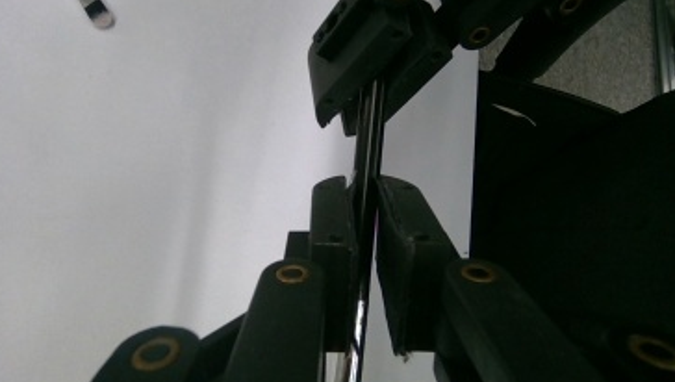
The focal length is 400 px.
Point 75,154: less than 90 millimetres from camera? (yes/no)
No
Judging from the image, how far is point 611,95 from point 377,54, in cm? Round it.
122 centimetres
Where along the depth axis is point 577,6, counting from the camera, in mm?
103 millimetres
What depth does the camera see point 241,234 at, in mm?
194 millimetres
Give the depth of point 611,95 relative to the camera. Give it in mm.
1063 millimetres
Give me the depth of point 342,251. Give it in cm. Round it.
8 centimetres
